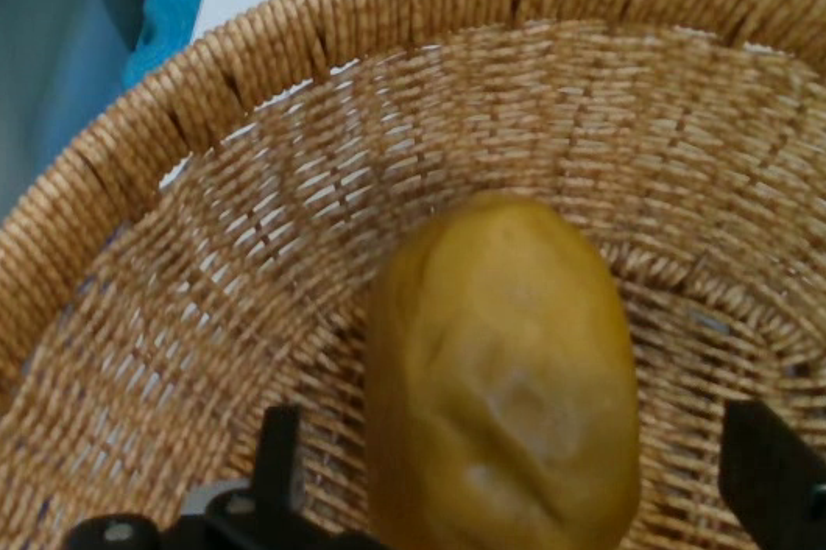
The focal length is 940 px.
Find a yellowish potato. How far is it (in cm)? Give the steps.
Position in the image: (507, 377)
Edge pixels: (365, 389), (638, 389)
Size in pixels = 638 - 365 = 273 px
Real size: about 5.6 cm
Distance from the camera = focal length * real size / size in pixels = 940 * 5.6 / 273 = 19.3 cm
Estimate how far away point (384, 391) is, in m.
0.196
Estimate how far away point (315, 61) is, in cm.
21.2
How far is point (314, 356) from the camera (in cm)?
24.4
